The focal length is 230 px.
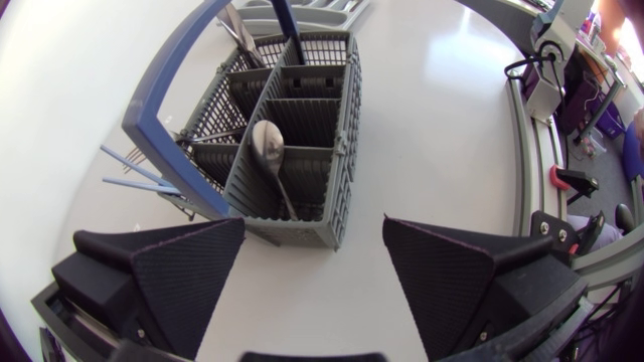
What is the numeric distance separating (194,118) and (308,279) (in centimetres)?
20.4

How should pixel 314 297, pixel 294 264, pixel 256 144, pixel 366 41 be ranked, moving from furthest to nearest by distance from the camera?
pixel 366 41
pixel 294 264
pixel 314 297
pixel 256 144

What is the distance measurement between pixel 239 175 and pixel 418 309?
0.145 metres

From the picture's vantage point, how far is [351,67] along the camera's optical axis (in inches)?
7.86

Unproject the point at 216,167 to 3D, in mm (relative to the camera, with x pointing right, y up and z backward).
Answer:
(-92, -3, -207)

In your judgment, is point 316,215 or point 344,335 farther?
point 316,215

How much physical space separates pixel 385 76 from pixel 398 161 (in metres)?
0.162

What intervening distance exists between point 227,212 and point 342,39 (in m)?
0.221

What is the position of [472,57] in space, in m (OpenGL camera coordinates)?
(0.328, 0.218, -0.346)

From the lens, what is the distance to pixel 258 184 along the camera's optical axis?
0.634 feet

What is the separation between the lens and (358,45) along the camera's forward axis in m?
0.404

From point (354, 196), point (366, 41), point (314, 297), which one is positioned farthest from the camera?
point (366, 41)

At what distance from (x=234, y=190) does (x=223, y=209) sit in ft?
0.075

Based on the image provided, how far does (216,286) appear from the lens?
0.074 m

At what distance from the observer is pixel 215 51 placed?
0.509 m

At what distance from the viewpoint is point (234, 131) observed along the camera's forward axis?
23.2 centimetres

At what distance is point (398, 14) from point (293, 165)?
1.732 ft

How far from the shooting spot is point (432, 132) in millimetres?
280

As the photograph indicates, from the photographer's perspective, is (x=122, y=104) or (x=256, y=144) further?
(x=122, y=104)

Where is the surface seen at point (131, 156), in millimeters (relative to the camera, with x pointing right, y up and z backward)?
(-391, 17, -380)

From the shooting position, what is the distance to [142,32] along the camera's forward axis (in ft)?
1.479

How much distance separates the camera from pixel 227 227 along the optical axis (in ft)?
0.288

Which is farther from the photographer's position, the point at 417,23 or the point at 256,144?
the point at 417,23
